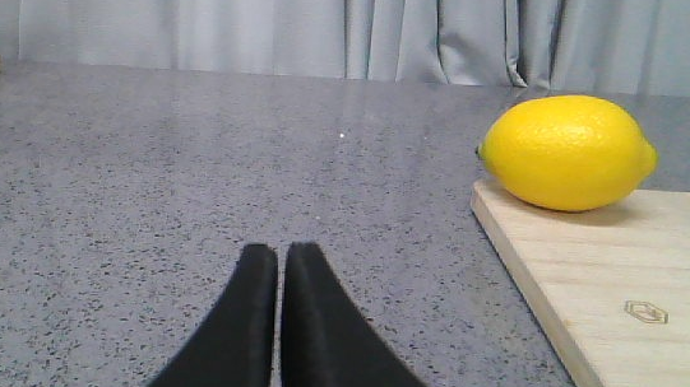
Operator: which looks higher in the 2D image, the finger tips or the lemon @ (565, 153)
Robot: the lemon @ (565, 153)
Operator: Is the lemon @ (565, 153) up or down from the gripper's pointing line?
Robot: down
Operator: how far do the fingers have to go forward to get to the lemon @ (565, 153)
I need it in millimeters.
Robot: 211 millimeters
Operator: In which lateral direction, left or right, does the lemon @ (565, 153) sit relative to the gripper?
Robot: right
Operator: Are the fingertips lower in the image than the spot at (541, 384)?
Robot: no
